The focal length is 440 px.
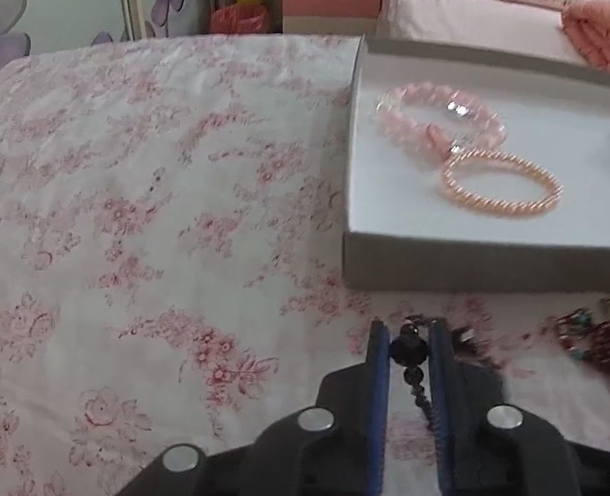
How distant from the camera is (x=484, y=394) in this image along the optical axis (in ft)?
0.27

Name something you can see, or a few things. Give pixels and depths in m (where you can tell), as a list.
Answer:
- pink nightstand (332, 0): 1.693 m
- floral cloth (89, 261): 0.209 m
- black bead bracelet (416, 381)
- grey tray (576, 265): 0.162 m

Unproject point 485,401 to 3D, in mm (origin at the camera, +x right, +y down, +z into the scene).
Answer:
(35, 32, 79)

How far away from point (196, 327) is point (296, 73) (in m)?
0.23

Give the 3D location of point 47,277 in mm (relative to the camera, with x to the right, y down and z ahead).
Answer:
(-138, 17, 203)

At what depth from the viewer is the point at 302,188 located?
9.37 inches

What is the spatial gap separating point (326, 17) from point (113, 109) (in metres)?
1.72

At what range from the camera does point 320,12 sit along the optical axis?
174.2 cm

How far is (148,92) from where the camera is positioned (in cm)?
32.6

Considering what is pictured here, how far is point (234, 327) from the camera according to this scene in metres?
0.18

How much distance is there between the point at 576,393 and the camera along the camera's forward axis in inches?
5.75

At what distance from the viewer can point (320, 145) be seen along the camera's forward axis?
0.869 ft

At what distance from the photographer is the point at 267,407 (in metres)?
0.16

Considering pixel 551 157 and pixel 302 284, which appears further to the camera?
pixel 551 157

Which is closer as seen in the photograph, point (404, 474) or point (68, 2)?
point (404, 474)

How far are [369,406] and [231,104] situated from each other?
0.27 m

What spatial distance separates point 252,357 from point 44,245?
14.3 centimetres

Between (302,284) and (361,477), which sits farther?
(302,284)
